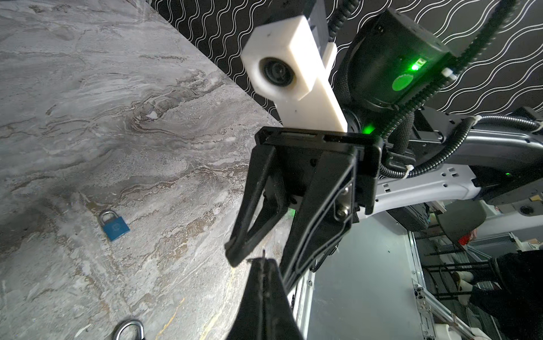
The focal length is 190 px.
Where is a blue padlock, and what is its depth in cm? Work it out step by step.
Location: (116, 228)
Edges: (104, 210), (120, 236)
Size in the image = √((120 - 104)² + (236 - 210)²) = 31 px
Real size ≈ 4.5 cm
Distance from the camera = focal length · real size / size in the image = 190 · 4.5 / 31 = 27.6 cm
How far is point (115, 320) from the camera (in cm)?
24.3
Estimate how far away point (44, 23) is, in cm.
36.9
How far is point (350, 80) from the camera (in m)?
0.17
